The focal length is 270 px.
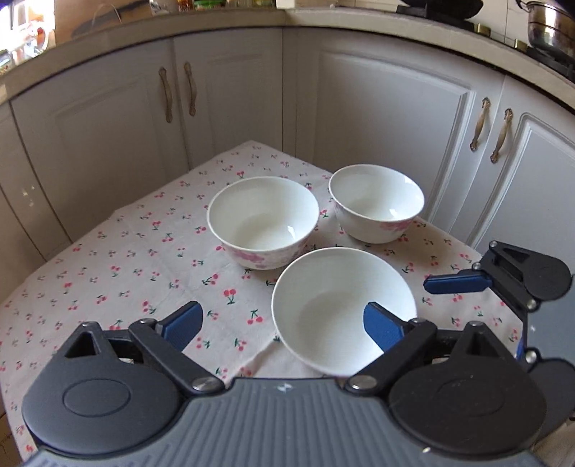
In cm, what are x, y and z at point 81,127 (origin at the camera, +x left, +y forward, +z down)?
(42.1, 39.6, -23.5)

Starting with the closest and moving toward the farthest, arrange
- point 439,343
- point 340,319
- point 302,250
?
point 439,343, point 340,319, point 302,250

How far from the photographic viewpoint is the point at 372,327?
0.13 m

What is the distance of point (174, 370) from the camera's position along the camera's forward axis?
6.3 cm

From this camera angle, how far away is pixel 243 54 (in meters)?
0.60

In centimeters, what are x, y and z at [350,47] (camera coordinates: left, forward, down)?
(-17.5, 55.8, -51.3)

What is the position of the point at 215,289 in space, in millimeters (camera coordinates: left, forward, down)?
(69, 259, 48)

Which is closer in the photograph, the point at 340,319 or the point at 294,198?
the point at 340,319

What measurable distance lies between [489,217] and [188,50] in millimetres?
858

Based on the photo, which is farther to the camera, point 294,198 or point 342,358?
point 294,198

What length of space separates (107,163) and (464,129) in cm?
83.6

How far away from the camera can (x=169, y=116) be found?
0.56 m

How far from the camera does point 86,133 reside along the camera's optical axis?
0.41 meters

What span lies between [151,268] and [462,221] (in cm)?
73.3

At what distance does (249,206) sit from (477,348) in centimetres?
26.7

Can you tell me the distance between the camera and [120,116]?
460 millimetres

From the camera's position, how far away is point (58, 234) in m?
0.45

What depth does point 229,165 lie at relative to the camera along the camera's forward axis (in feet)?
1.38

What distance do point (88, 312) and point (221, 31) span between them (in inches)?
26.22

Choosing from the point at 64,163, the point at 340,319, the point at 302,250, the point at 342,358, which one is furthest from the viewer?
the point at 64,163

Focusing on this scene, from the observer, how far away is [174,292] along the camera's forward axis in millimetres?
254

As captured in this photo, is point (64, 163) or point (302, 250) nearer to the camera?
point (302, 250)

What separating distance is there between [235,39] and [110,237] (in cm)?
59.1
